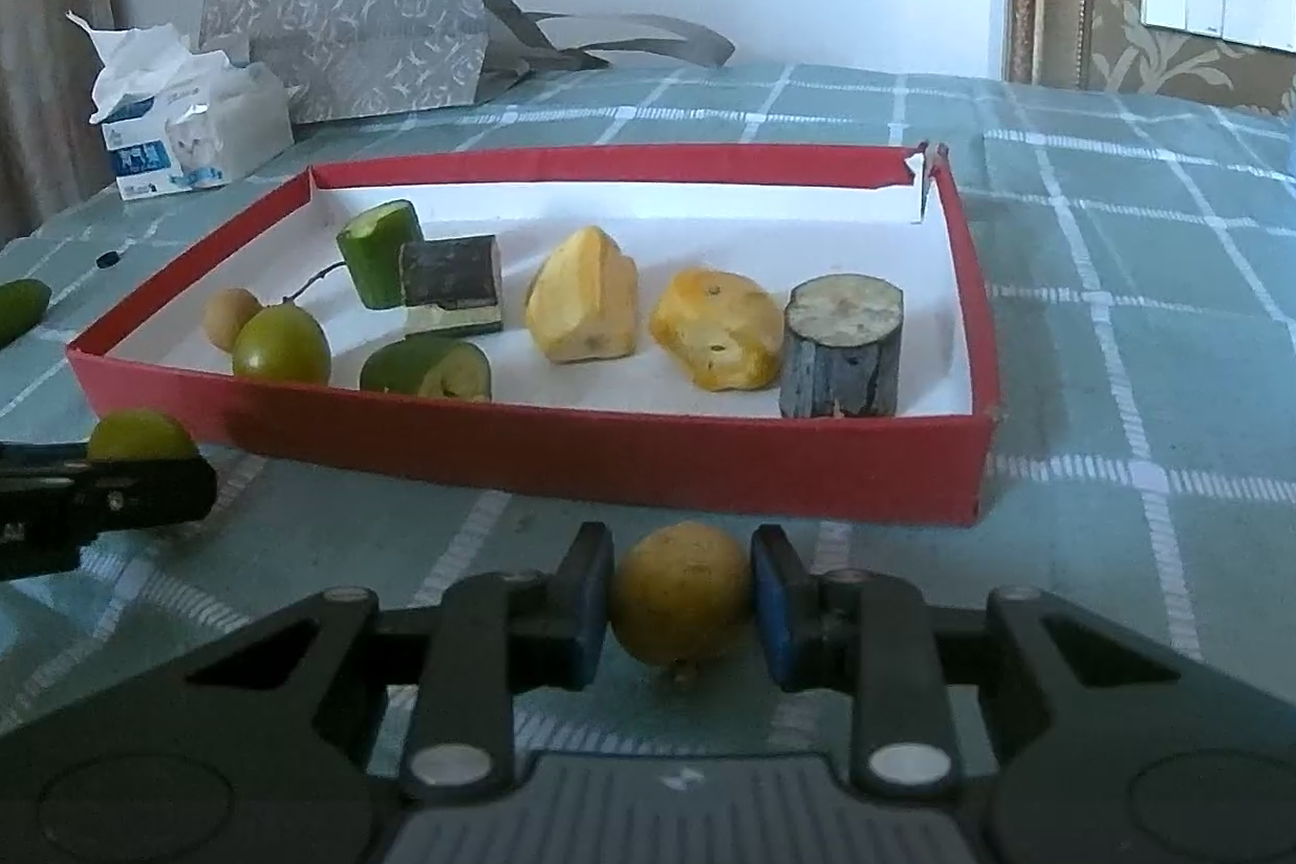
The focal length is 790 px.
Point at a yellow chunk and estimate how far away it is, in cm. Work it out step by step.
Pixel: (717, 322)
Endpoints: (708, 389), (723, 271)
Apparent size = sqrt((723 - 708)^2 + (389 - 271)^2) = 119 px
Actual size ≈ 3.9 cm
Depth = focal length * actual size / apparent size = 790 * 3.9 / 119 = 25.9 cm
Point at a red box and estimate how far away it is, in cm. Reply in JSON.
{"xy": [910, 469], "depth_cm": 17.9}
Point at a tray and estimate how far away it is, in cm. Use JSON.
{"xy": [625, 430], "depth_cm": 18.7}
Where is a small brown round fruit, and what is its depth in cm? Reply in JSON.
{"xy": [229, 307], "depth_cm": 26.7}
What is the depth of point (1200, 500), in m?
0.183
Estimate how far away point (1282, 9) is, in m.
0.529
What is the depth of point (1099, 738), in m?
0.055
